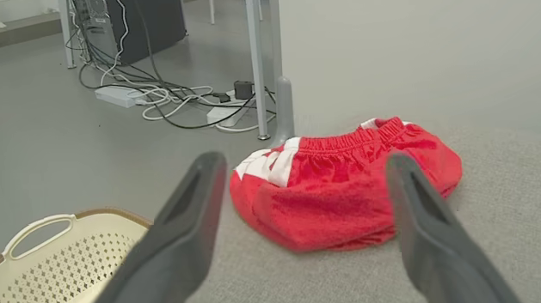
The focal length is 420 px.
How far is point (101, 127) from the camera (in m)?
1.386
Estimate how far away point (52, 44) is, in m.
2.336
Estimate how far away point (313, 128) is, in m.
1.037
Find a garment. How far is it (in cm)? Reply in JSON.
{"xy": [335, 192], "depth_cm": 29.7}
